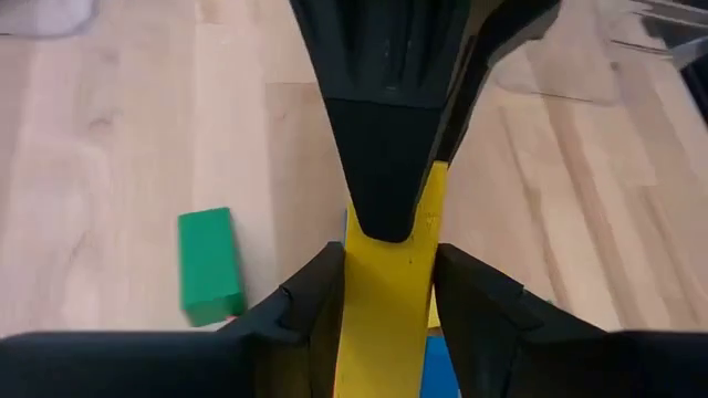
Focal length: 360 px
[request] Is a leftward move in the image the correct choice for getting from the yellow block at column 387, row 266 to the green block at column 212, row 293?
[reply] yes
[request] In a copy of this image mirrored left-to-right, is the green block at column 212, row 293 to the right or left of the yellow block at column 387, row 266?
[reply] right
